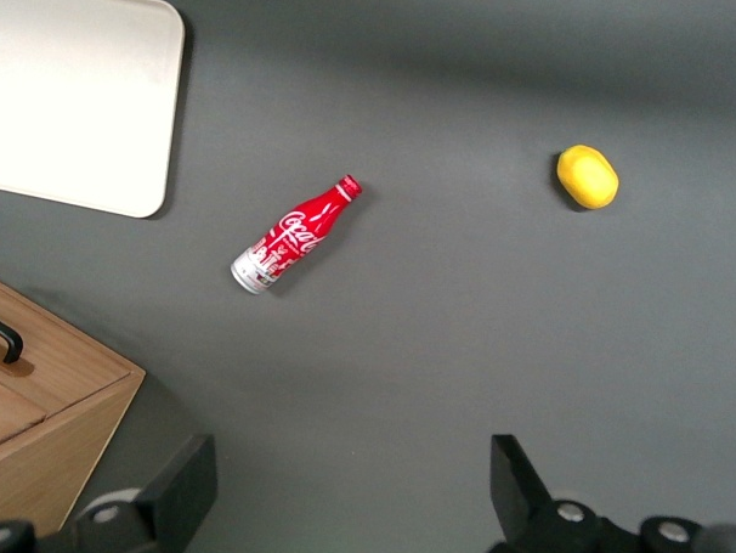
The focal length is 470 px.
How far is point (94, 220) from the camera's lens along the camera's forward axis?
25.05 inches

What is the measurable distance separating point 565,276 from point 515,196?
123 millimetres

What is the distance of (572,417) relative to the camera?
24.71 inches

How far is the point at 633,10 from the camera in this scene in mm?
552

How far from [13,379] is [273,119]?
420mm

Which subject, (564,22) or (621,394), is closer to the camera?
(564,22)

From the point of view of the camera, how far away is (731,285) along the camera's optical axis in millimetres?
589

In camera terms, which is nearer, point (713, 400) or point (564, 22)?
point (564, 22)

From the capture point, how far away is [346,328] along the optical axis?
631 millimetres

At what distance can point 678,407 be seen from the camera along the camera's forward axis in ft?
2.022

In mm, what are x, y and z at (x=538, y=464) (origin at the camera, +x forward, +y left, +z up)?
(641, -238, -263)

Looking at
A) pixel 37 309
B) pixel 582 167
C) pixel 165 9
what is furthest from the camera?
pixel 37 309

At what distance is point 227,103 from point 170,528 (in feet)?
1.900

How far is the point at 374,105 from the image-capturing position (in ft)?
1.929

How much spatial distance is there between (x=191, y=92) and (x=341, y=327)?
360 millimetres

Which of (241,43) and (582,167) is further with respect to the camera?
(241,43)

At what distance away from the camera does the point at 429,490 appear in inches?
25.88

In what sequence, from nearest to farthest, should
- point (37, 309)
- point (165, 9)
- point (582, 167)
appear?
point (582, 167) → point (165, 9) → point (37, 309)

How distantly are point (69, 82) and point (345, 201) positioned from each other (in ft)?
1.290

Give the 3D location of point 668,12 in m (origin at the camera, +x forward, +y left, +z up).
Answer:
(0.549, -0.358, 0.314)

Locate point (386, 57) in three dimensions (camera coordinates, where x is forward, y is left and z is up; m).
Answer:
(0.579, -0.023, 0.270)

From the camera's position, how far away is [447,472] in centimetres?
65.1

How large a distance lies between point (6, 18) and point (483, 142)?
0.623m
